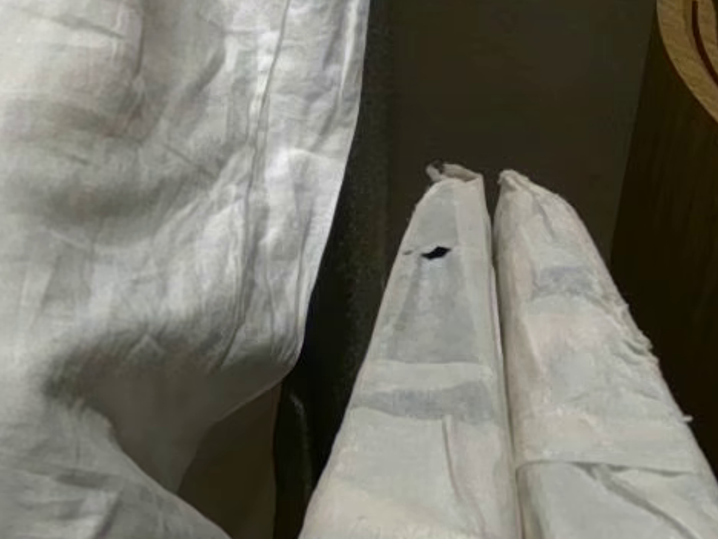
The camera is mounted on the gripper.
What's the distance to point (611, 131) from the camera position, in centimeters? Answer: 83.0 centimeters
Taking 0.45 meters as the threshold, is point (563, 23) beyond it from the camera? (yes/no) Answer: yes
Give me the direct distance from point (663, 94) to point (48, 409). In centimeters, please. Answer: 29.1 centimeters
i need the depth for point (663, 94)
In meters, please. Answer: 0.426 meters
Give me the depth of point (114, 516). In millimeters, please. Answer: 275 millimeters
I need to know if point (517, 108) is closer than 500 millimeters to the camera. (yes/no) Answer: no
